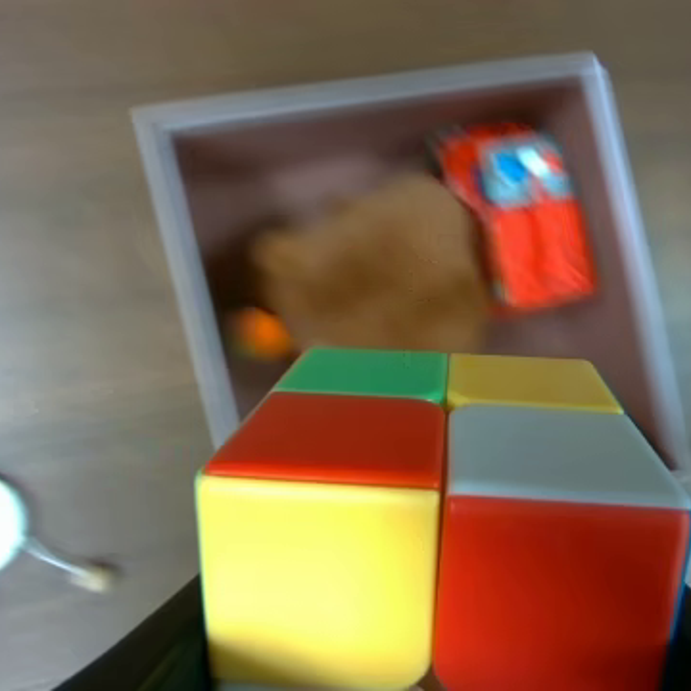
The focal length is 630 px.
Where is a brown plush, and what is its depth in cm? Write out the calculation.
Pixel: (373, 285)
Endpoints: (261, 296), (476, 255)
Size in pixels = √((476 − 261)² + (296 − 255)²) = 219 px
Physical size ≈ 9.7 cm
Depth = focal length × physical size / size in pixels = 630 × 9.7 / 219 = 27.9 cm
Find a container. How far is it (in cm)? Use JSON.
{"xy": [254, 154], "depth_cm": 28.9}
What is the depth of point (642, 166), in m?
0.38
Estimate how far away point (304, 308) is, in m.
0.27
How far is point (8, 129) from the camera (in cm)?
29.3
